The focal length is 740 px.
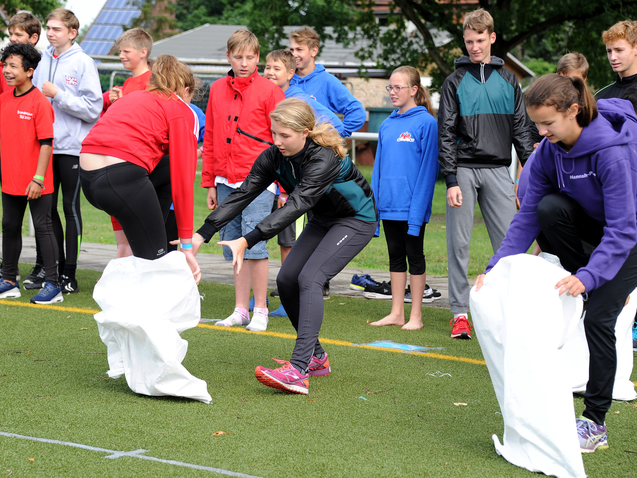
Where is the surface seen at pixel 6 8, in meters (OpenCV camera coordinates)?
(-13.12, -9.70, 30.81)

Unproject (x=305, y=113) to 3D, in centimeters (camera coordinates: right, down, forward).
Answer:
(-7, -71, 417)

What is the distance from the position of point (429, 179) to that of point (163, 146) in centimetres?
221

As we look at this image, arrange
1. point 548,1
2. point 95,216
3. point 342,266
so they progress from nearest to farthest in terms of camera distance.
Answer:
point 342,266, point 95,216, point 548,1

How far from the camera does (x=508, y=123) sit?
18.4 feet

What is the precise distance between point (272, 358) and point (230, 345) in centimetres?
52

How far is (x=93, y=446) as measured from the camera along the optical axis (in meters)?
3.12

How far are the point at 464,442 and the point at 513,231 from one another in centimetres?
103

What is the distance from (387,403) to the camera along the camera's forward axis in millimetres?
3899

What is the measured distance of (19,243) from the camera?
6484 mm

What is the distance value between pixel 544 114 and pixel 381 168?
112 inches

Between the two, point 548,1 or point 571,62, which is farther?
point 548,1

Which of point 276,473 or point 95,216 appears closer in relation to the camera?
point 276,473

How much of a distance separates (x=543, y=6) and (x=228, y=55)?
14.5 meters

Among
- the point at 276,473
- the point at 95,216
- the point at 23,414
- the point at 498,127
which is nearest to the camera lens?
the point at 276,473

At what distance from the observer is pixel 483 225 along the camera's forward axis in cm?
1316

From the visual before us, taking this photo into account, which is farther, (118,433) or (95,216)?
(95,216)

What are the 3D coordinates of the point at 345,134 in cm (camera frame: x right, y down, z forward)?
(24, -92, 649)

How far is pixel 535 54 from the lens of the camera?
5274 centimetres

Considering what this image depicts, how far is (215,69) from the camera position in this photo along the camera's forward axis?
2803cm

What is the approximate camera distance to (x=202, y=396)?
3.80 meters

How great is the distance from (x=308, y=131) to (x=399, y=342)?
1.88 meters

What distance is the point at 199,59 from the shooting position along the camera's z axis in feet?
112
